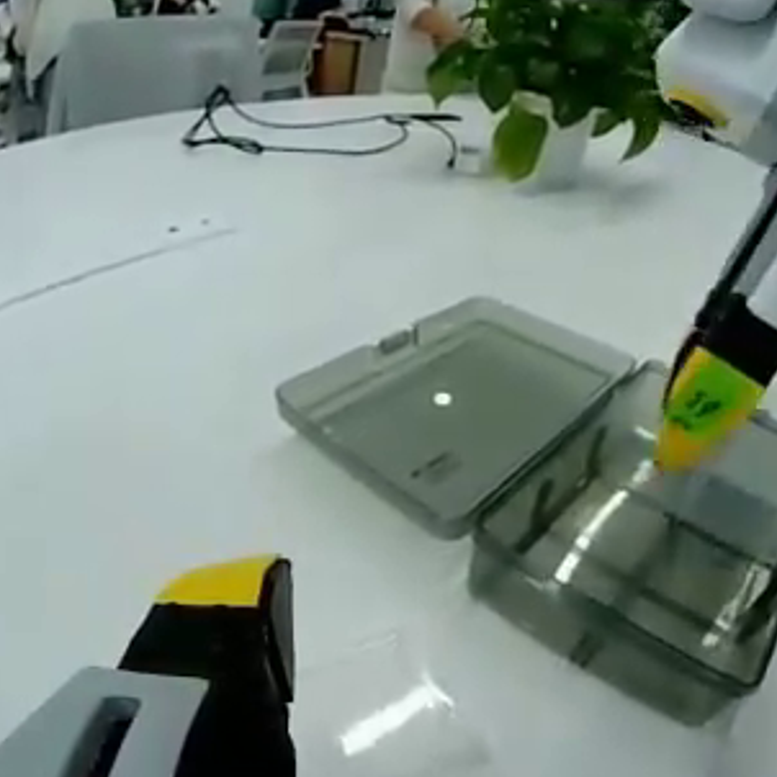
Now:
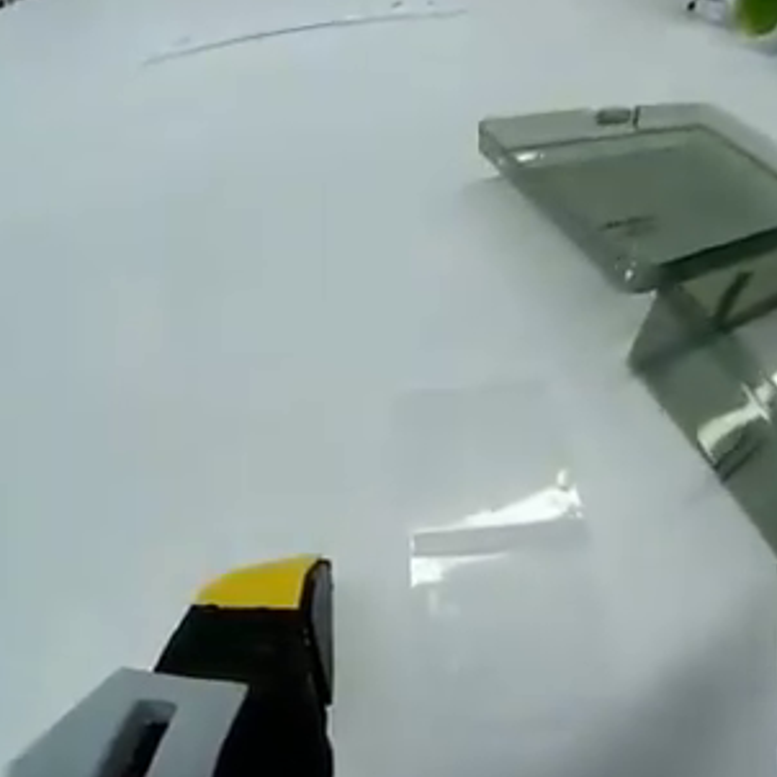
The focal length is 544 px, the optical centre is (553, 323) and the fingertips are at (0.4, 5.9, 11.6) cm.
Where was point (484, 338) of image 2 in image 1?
[331, 604]
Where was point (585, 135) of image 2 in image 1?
[371, 371]
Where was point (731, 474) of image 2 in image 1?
[589, 659]
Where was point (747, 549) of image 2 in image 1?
[623, 714]
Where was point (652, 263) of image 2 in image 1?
[460, 515]
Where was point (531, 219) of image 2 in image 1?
[337, 475]
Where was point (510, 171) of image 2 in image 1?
[308, 432]
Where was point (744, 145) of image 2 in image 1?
[524, 331]
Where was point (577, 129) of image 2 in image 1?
[363, 368]
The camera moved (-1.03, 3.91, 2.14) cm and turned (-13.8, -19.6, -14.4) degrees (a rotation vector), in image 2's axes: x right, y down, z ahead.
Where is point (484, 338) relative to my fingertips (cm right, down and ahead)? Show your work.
Match in image 1: (331, 604)
Lens distortion: too large to triangulate
Depth by eye ≈ 19.4 cm
Right of the camera = (x − centre x) × depth / focal length = (484 − 553) × 19.4 / 544 = -2.5 cm
Down from the camera = (y − centre y) × depth / focal length = (338 − 323) × 19.4 / 544 = 0.5 cm
From the fingertips = (right, down, depth) − fingertips = (-2.5, 0.5, 19.4) − (0.4, 5.9, 11.6) = (-2.9, -5.4, 7.8) cm
Between the fingers? no
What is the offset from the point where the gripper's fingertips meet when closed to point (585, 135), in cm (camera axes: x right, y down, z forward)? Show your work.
Match in image 1: (371, 371)
Lens distortion: too large to triangulate
Depth by eye ≈ 25.4 cm
Right of the camera ≈ 1.6 cm
Down from the camera ≈ -9.2 cm
From the fingertips = (right, down, depth) − fingertips = (1.6, -9.2, 25.4) − (0.4, 5.9, 11.6) = (1.2, -15.1, 13.8) cm
Between the fingers? no
